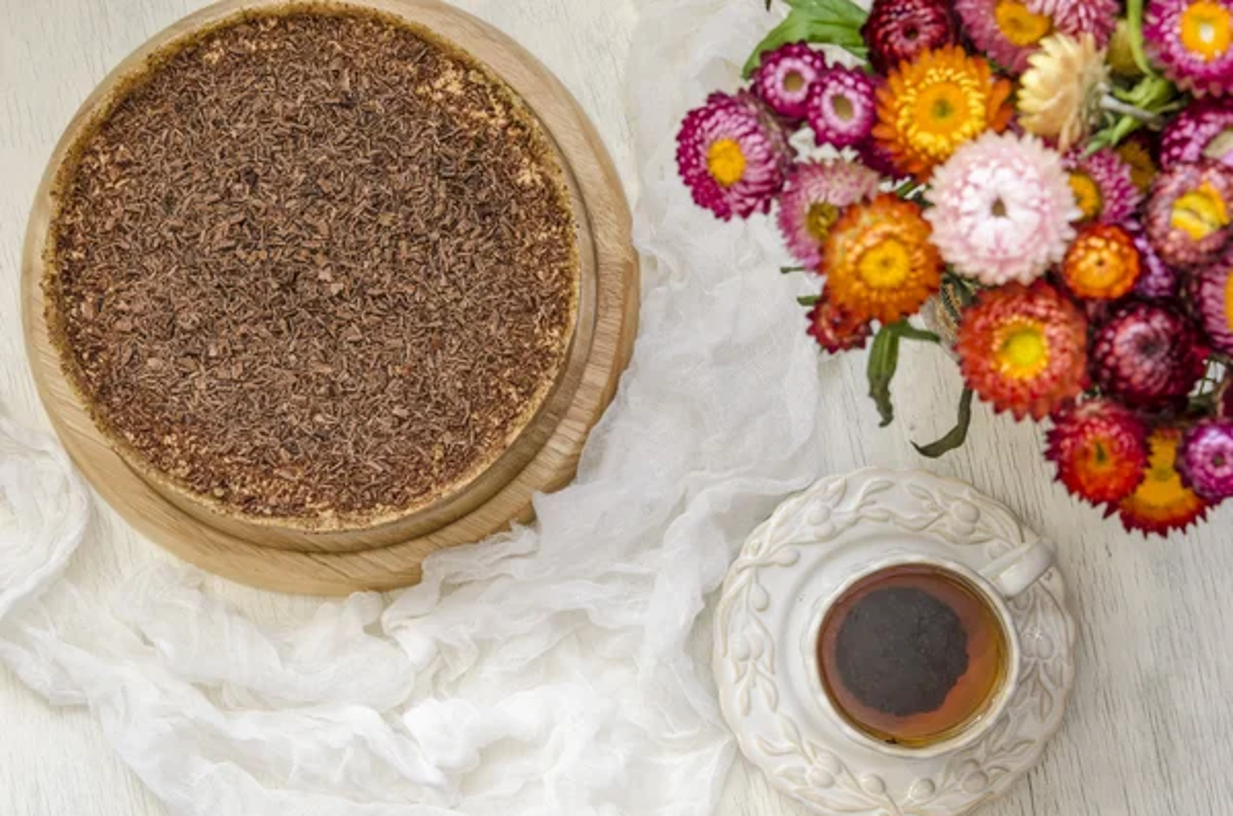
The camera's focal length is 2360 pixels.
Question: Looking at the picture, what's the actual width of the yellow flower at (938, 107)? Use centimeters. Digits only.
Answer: 4.2

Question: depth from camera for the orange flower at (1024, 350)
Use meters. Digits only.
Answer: 0.756

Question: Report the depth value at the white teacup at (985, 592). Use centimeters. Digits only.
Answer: 94.2

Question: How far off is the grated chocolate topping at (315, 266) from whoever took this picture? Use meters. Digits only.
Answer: 1.066

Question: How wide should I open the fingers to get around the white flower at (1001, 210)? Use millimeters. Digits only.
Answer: 50

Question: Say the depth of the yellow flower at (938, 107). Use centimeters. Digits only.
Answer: 75.7

